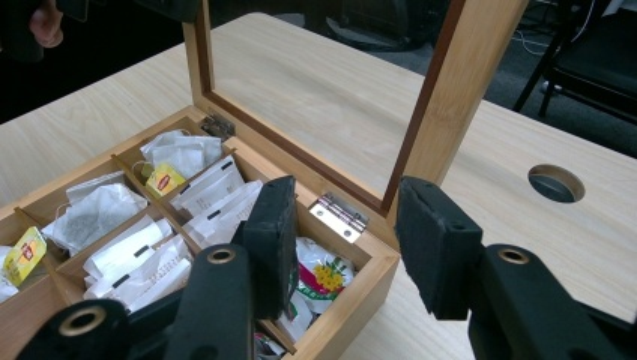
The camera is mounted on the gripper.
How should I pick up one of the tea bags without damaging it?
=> Pinch it gently, without squeezing hard.
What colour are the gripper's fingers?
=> Black.
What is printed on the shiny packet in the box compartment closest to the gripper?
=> It has a yellow flower design with green and red on a white background.
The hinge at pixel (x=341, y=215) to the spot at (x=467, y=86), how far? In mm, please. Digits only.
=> 110
